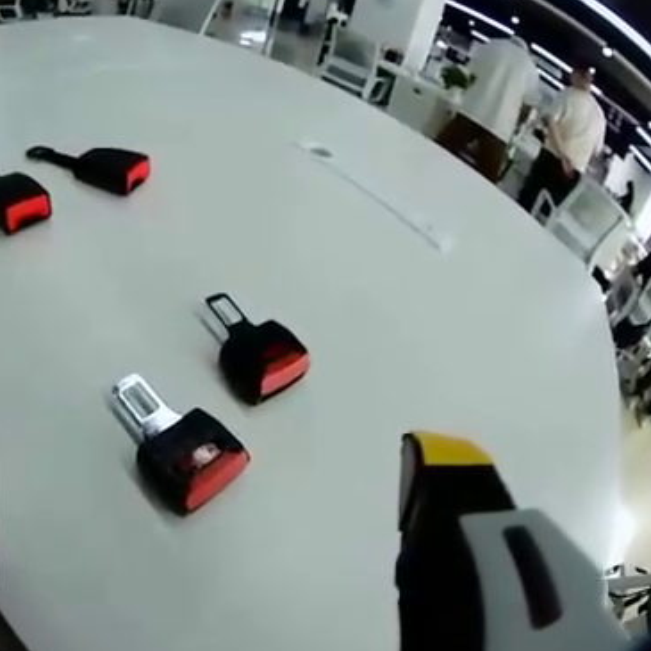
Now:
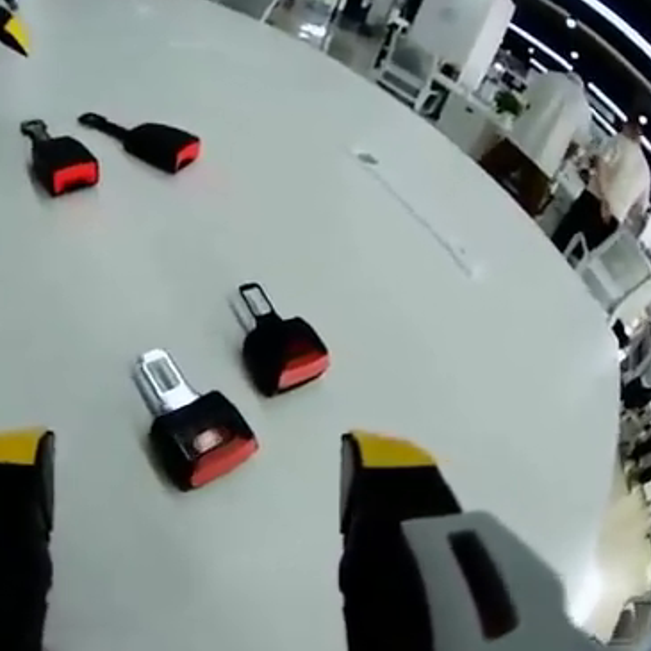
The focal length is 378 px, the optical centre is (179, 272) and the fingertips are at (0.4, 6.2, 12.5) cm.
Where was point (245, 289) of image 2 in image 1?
[212, 301]
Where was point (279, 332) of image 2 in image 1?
[254, 339]
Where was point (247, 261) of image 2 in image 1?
[210, 271]
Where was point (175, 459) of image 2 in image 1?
[167, 483]
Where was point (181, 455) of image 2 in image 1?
[171, 479]
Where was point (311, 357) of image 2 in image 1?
[290, 359]
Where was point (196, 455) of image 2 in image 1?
[187, 477]
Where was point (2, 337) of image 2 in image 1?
out of view
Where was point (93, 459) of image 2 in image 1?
[84, 493]
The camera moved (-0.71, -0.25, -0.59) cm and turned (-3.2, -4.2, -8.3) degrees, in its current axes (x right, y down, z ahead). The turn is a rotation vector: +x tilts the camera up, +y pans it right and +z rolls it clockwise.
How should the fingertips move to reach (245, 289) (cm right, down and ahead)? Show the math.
Same point in image 1: (212, 301)
Lens distortion: small
Without the rotation = (212, 301) rotated by (3.2, 4.2, 8.3) degrees = (237, 287)
Parallax in x = 237 − 245 = -8 px, too small to triangulate
Depth ≈ 28.6 cm
Right of the camera = (x − centre x) × depth ÷ focal length = (245 − 179) × 28.6 ÷ 378 = 5.0 cm
Down from the camera = (y − centre y) × depth ÷ focal length = (289 − 272) × 28.6 ÷ 378 = 1.3 cm
Offset = (right, down, depth) − fingertips = (5.0, 1.3, 28.6) − (0.4, 6.2, 12.5) = (4.6, -4.9, 16.1) cm
Would closing now pinch that exact spot? no
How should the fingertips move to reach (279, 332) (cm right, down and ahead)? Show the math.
Same point in image 1: (254, 339)
Lens distortion: small
Without the rotation = (254, 339) rotated by (3.2, 4.2, 8.3) degrees = (273, 331)
Parallax in x = 273 − 279 = -6 px, too small to triangulate
Depth ≈ 24.5 cm
Right of the camera ≈ 6.7 cm
Down from the camera ≈ 4.0 cm
Offset = (right, down, depth) − fingertips = (6.7, 4.0, 24.5) − (0.4, 6.2, 12.5) = (6.3, -2.2, 12.0) cm
Would closing now pinch that exact spot? no
